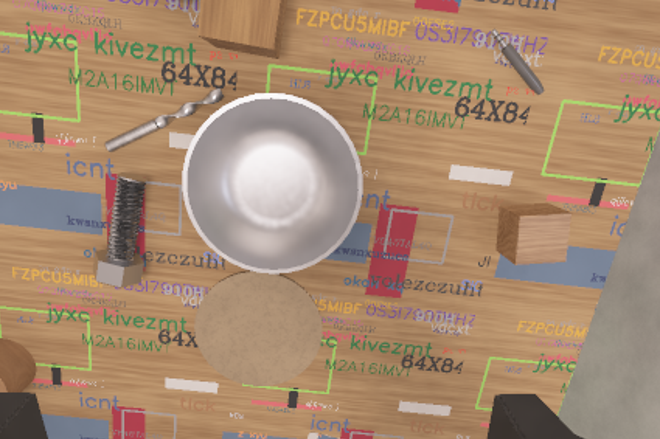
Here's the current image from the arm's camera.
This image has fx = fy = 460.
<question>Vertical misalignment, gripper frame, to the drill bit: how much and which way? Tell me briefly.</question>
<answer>Go 0.038 metres up.</answer>
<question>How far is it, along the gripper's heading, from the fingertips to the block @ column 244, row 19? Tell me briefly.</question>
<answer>It's 0.202 metres.</answer>
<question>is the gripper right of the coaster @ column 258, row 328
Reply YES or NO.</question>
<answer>YES</answer>
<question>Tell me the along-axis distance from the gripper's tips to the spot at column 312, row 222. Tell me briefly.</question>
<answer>0.247 metres or so.</answer>
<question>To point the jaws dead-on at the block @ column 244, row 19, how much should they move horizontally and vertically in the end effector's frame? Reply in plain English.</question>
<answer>0.026 metres to the left and 0.095 metres up in the end effector's frame.</answer>
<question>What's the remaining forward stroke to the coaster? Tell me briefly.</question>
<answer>0.246 metres ahead.</answer>
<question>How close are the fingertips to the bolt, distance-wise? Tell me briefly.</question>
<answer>Estimated at 0.262 metres.</answer>
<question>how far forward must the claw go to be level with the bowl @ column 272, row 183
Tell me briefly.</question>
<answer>About 0.252 metres.</answer>
